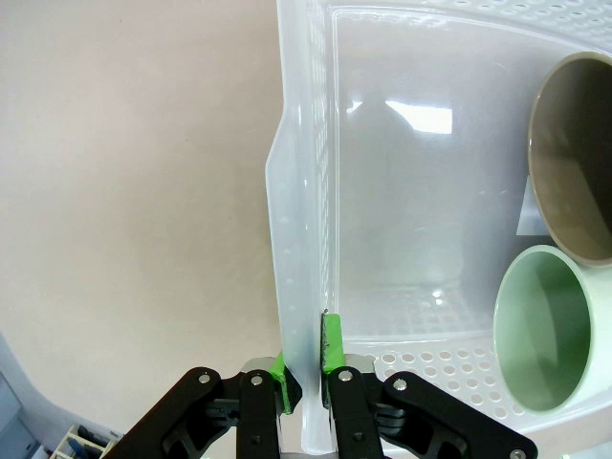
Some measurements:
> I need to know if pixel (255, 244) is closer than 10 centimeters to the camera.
no
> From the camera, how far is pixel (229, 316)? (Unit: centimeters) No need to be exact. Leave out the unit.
24
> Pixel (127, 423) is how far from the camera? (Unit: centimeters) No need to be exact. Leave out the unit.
35
